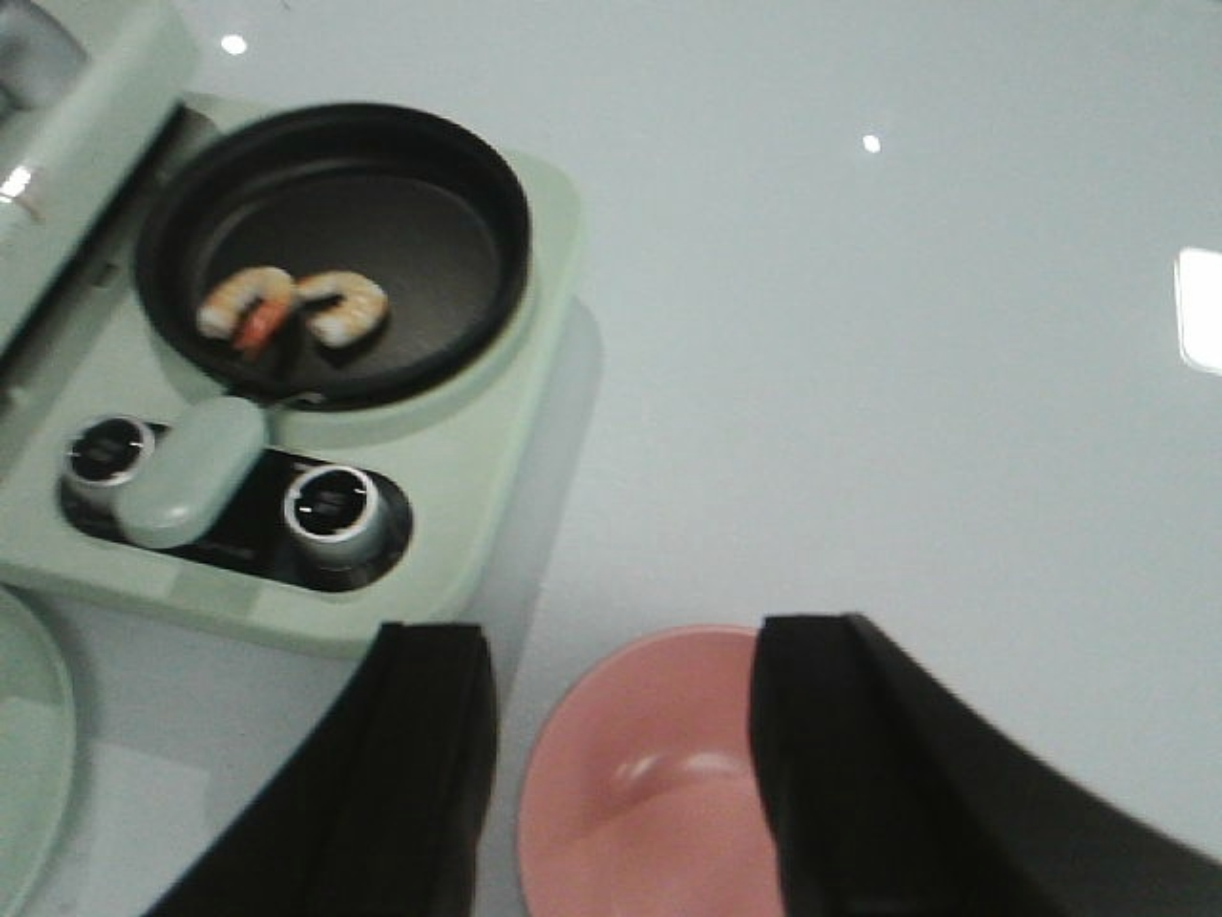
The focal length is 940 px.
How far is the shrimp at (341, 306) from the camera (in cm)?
41.0
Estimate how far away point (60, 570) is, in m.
0.336
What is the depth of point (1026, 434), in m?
0.451
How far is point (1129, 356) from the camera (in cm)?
47.9
